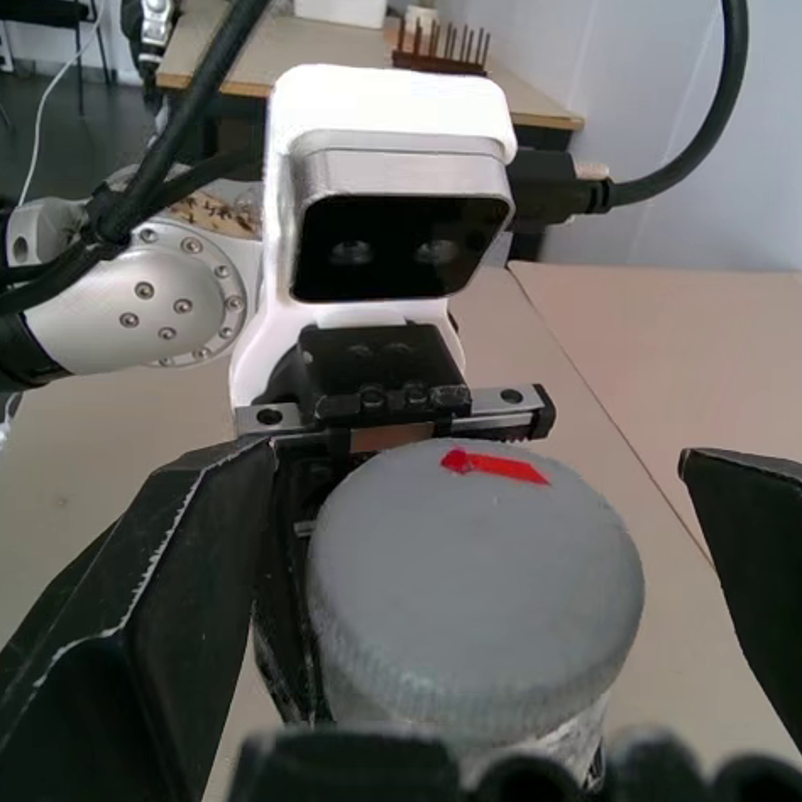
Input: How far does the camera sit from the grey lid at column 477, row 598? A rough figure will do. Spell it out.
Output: Three inches
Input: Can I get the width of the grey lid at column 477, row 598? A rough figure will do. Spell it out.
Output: Two inches
